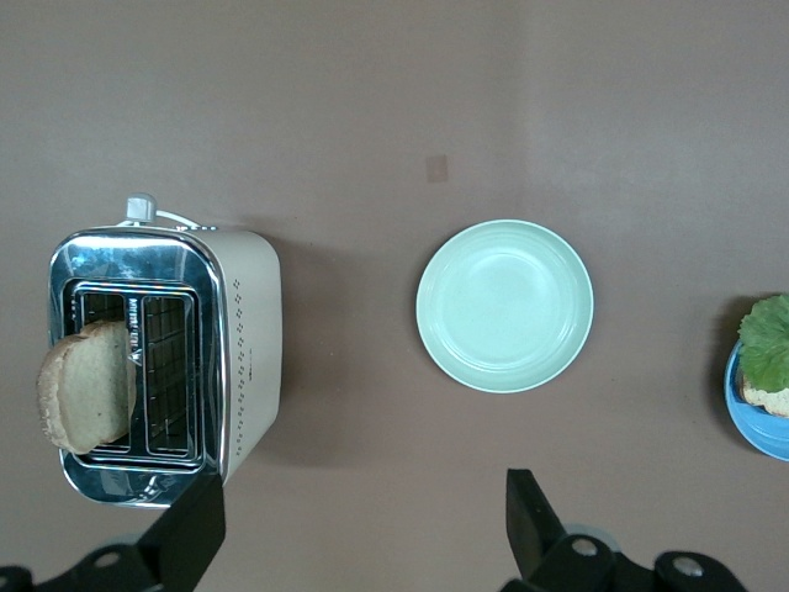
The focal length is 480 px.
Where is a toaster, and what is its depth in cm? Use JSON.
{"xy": [192, 289], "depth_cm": 38.9}
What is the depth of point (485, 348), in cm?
56.1
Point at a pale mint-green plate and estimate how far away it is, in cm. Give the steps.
Pixel: (506, 301)
Opposite edges: (417, 306), (592, 306)
Apparent size = 592 - 417 = 175 px
Physical size ~ 19.7 cm
Depth = focal length * physical size / apparent size = 480 * 19.7 / 175 = 54.0 cm
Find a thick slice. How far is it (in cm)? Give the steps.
Pixel: (86, 376)
Opposite edges: (85, 327), (85, 453)
Apparent size = 453 - 327 = 126 px
Physical size ~ 10.2 cm
Depth = focal length * physical size / apparent size = 480 * 10.2 / 126 = 38.9 cm
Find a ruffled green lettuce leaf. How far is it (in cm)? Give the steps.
Pixel: (762, 327)
Opposite edges: (763, 300), (763, 390)
Apparent size = 390 - 300 = 90 px
Physical size ~ 9.9 cm
Depth = focal length * physical size / apparent size = 480 * 9.9 / 90 = 52.8 cm
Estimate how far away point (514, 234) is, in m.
0.53
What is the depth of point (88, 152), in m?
0.56
